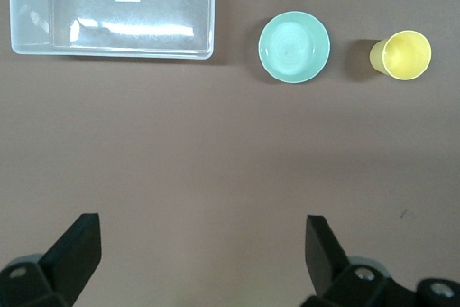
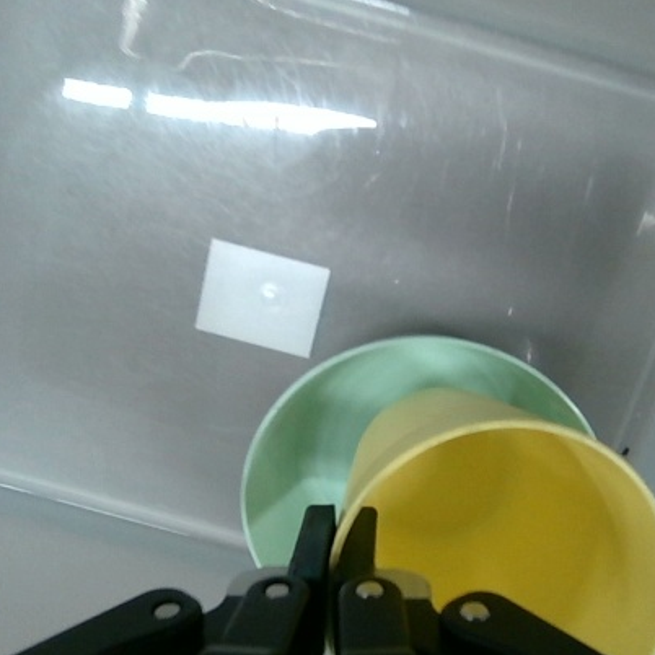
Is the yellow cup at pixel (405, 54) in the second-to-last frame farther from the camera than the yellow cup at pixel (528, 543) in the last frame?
yes
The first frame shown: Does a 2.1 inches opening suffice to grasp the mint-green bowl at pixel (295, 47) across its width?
no
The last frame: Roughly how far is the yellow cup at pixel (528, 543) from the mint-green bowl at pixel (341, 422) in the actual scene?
2.9 inches
